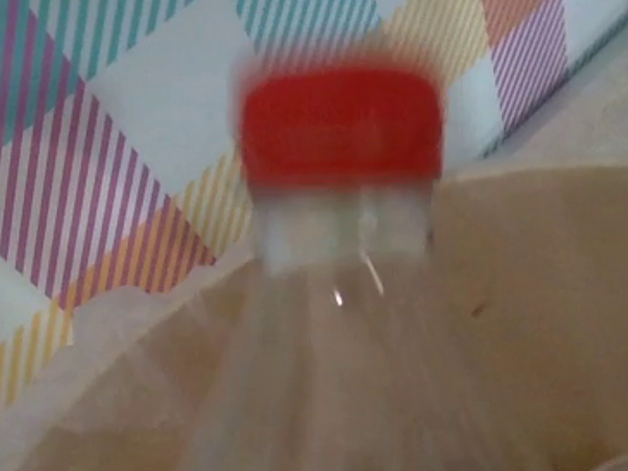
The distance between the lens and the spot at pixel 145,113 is 36.0 cm.
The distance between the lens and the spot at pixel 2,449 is 14.8 cm.
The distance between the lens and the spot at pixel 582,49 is 60.2 cm.
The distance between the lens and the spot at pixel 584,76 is 58.9 cm.
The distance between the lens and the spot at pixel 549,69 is 58.4 cm.
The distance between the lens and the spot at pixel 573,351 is 19.5 cm.
